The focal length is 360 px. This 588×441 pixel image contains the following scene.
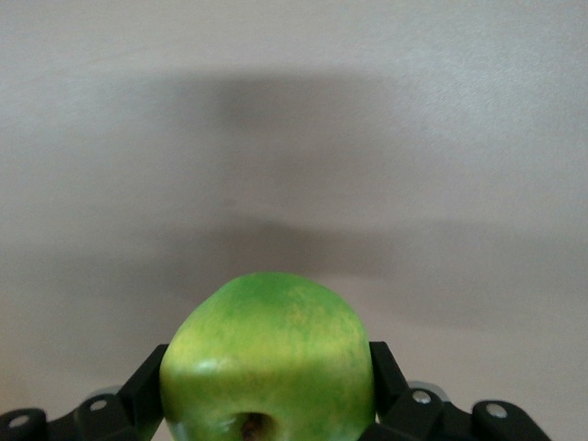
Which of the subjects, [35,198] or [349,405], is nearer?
[349,405]

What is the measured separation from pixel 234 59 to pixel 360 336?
0.569 ft

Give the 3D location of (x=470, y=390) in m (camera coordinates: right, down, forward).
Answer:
(0.131, 0.126, 0.264)

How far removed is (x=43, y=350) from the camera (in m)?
0.319

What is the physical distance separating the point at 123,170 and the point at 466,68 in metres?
0.227

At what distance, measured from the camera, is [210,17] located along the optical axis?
0.681ft

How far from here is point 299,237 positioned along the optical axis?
0.244 meters

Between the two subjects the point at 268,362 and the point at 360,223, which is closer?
the point at 268,362

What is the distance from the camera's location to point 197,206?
24.9 cm

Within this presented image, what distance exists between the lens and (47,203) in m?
0.267

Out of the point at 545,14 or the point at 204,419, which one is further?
the point at 545,14

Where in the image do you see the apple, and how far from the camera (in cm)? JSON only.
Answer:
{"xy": [268, 359], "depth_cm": 11.2}

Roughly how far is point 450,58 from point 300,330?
0.171 m

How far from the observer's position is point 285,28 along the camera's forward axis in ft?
0.667

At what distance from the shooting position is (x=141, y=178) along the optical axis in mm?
248

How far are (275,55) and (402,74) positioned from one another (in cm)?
7.5

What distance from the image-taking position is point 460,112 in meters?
0.204

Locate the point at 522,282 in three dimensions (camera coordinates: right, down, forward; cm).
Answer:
(14.8, 4.0, 23.1)
